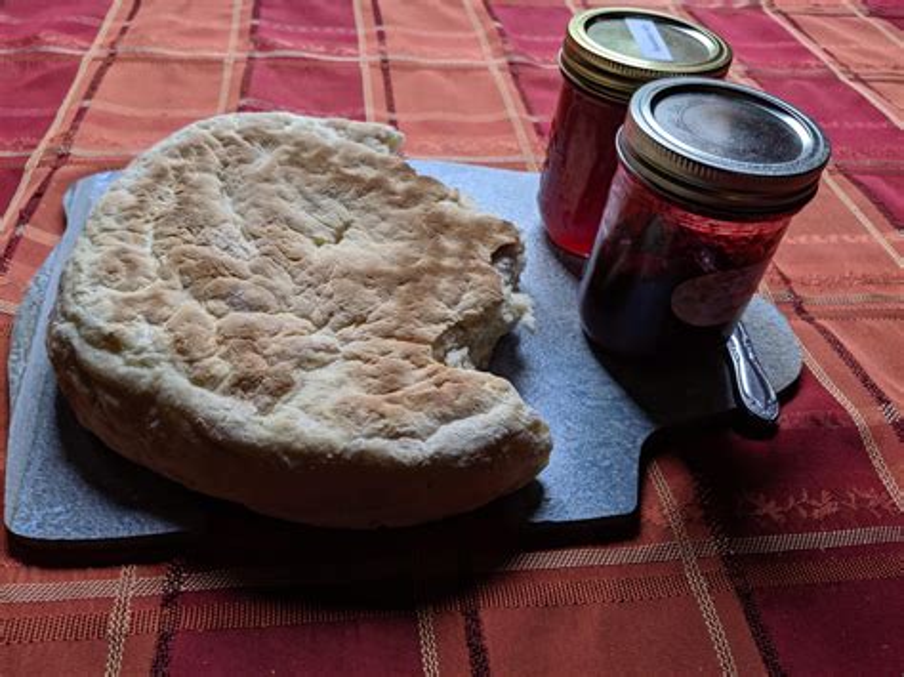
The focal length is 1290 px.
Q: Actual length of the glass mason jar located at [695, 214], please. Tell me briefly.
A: around 11 cm
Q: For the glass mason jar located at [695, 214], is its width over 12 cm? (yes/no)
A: no
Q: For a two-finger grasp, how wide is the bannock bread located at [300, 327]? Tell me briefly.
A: Best guess: 17 cm.
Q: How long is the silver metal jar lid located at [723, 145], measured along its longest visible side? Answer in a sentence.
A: I'd say 7 cm.
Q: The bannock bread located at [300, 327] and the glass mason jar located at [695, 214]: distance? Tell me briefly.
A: approx 14 cm
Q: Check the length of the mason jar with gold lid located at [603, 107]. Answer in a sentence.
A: It comes to about 10 cm.
